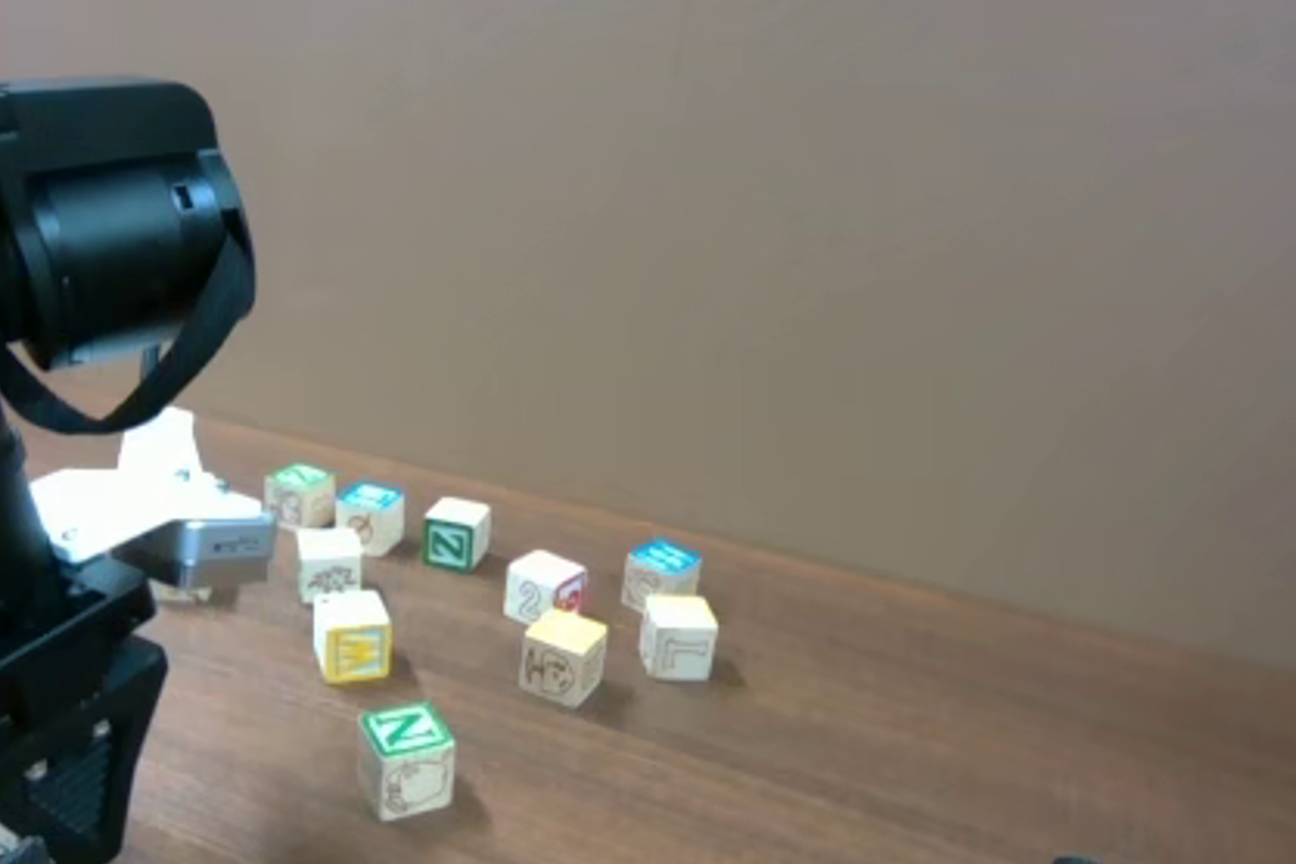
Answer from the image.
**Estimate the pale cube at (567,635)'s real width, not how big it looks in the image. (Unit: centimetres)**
3.7

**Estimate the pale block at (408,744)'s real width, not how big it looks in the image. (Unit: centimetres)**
3.6

